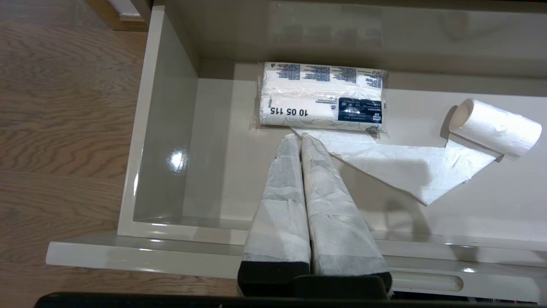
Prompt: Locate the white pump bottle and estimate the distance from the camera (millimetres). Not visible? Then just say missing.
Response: missing

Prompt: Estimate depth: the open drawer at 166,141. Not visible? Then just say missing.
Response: 373 mm

